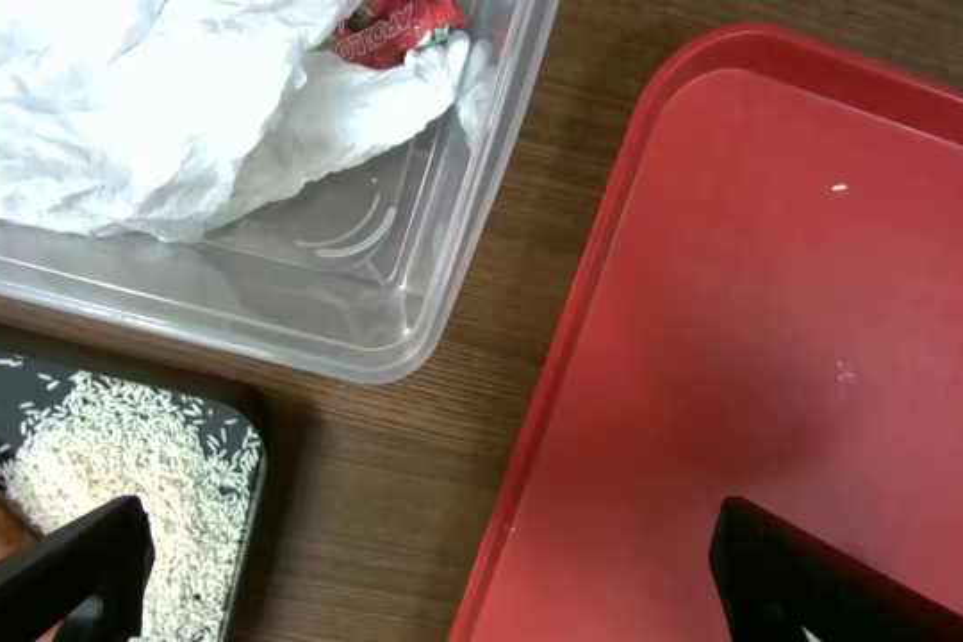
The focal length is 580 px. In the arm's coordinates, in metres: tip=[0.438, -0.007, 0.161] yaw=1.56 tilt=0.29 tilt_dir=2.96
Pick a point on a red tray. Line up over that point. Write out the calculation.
Red tray: pixel (774, 373)
Going straight down, the gripper lands at: (416, 333)
Error right in the picture ~ 0.169 m
Error up in the picture ~ -0.020 m
Picture right, in the arm's axes = (cos(yaw), sin(yaw)) = (cos(1.56), sin(1.56)) = (0.011, 1.000)
Picture up, in the arm's axes = (-sin(yaw), cos(yaw)) = (-1.000, 0.011)
Move = error right * picture right + error up * picture up = 0.169 * (0.011, 1.000) + (-0.020) * (-1.000, 0.011) = (0.022, 0.169) m
Target = tip + move = (0.438, -0.007) + (0.022, 0.169) = (0.460, 0.162) m
Distance to move = sqrt(0.022**2 + 0.169**2) = 0.170 m
Lined up before the move (within 0.02 m)? 0.170 >= 0.02, so no
